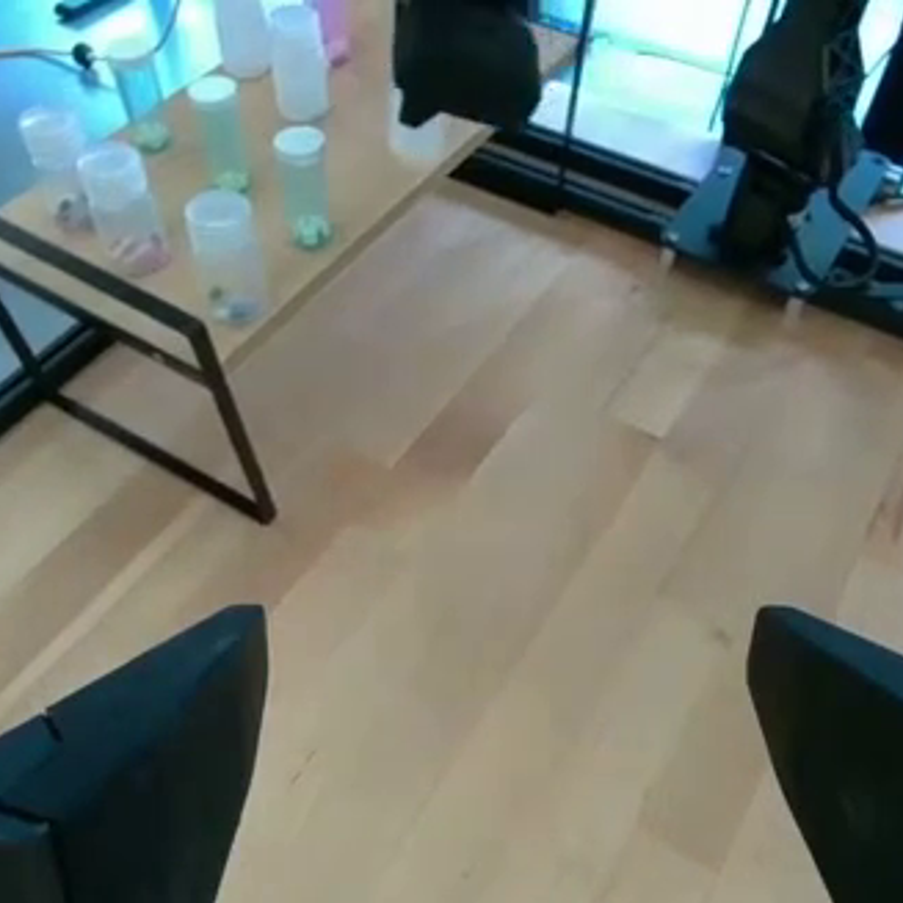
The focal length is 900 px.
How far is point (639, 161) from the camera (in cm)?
76.9
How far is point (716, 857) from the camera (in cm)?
44.9
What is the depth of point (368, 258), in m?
0.72
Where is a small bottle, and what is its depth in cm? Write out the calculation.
Pixel: (296, 139)
Opposite edges: (298, 127), (308, 248)
Size in the image = sqrt((308 - 298)^2 + (248 - 127)^2) = 121 px
True size: about 6.5 cm
Depth = focal length * true size / size in the image = 900 * 6.5 / 121 = 48.3 cm
